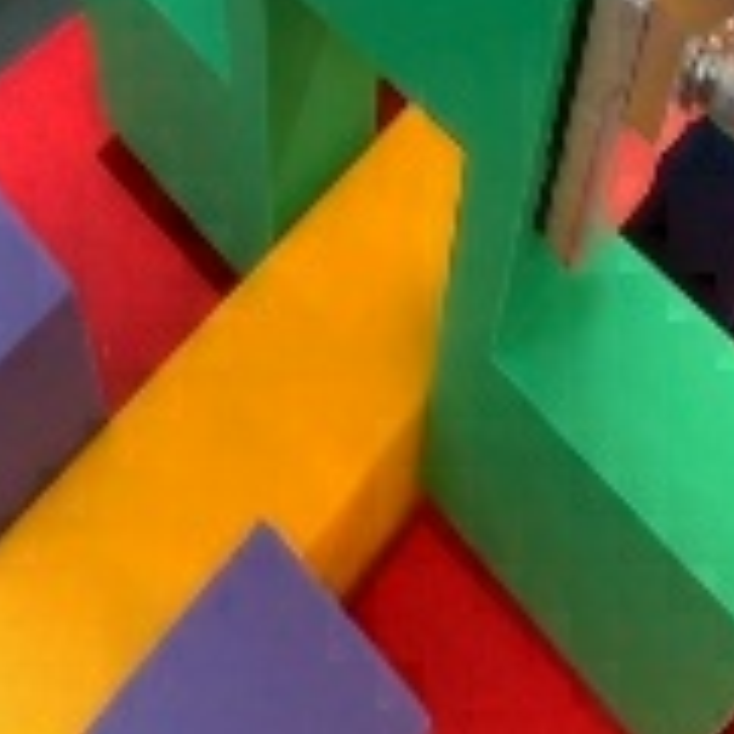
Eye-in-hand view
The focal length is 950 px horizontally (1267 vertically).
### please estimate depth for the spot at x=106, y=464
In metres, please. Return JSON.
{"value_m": 0.162}

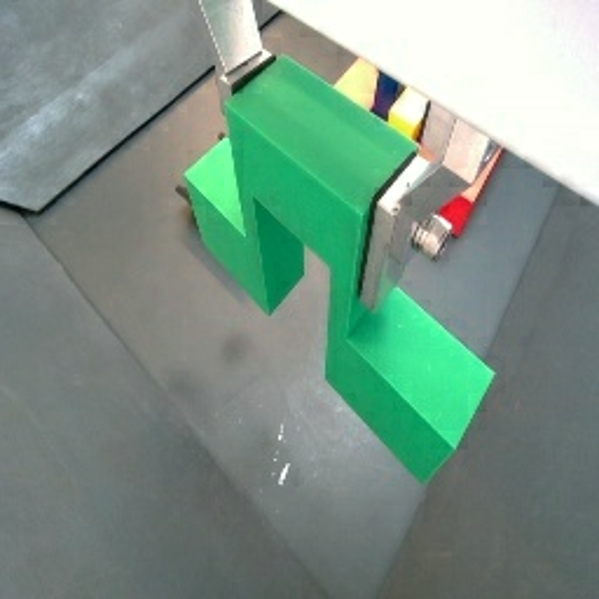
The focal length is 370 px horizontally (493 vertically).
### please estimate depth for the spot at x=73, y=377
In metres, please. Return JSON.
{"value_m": 0.341}

